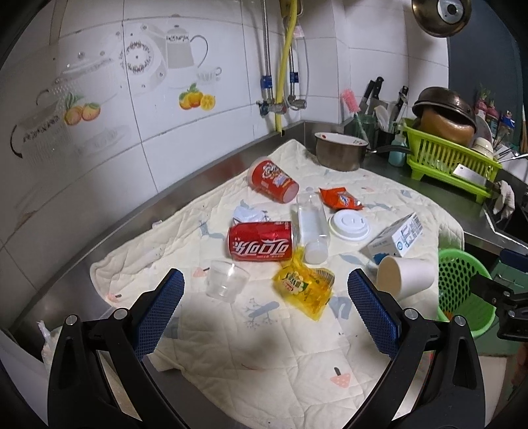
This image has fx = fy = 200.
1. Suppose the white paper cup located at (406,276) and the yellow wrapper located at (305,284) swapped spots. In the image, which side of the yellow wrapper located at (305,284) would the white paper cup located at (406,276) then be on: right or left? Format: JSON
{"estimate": "left"}
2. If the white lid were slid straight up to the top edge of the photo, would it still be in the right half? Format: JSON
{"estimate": "yes"}
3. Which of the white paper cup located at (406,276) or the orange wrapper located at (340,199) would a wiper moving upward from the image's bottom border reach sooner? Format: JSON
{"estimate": "the white paper cup"}
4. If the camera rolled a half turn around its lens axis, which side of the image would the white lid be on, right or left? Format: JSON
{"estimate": "left"}
